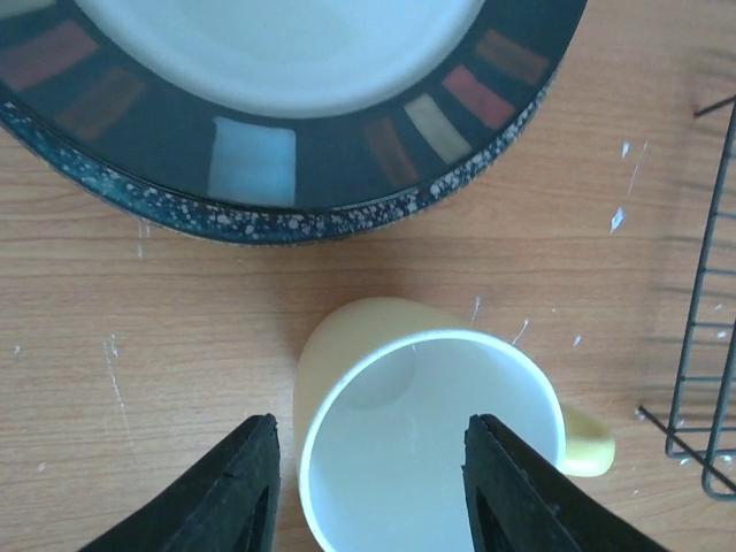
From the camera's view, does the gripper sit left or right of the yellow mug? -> left
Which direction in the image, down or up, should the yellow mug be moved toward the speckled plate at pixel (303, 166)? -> up
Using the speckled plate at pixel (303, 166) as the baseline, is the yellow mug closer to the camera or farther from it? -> farther
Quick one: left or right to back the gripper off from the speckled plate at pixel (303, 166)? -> right
